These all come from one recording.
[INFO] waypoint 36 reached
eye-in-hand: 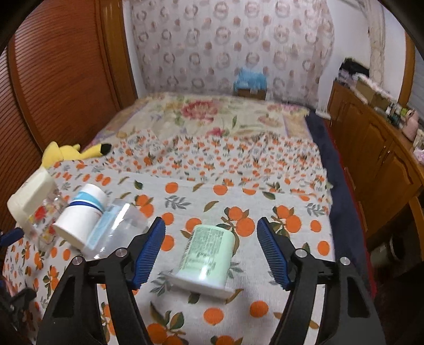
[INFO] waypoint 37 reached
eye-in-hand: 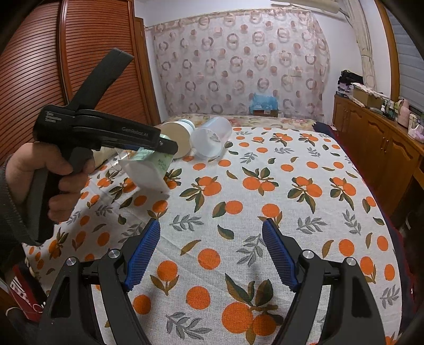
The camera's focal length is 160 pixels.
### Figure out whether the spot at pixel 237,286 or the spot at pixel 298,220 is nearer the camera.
the spot at pixel 237,286

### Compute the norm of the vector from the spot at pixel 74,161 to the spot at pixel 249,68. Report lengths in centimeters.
213.2 centimetres

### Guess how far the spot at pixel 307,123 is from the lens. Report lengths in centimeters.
116.4 centimetres

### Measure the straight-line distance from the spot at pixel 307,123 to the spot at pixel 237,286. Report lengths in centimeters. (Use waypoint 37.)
143.7 centimetres

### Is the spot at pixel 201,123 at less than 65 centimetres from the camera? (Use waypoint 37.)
no

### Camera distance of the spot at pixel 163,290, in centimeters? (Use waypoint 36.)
14.7 centimetres

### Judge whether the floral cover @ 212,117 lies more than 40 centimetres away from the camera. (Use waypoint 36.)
yes

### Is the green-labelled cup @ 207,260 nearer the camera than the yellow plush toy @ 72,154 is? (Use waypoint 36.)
yes

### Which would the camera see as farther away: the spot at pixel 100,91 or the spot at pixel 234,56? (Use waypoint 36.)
the spot at pixel 234,56

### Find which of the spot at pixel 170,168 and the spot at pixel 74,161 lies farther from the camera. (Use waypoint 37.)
the spot at pixel 170,168

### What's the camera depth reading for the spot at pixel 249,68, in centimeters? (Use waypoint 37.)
165.2 centimetres

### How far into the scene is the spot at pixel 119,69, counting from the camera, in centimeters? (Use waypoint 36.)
132.3 centimetres

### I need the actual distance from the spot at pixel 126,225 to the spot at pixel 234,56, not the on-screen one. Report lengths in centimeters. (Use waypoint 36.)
189.7 centimetres

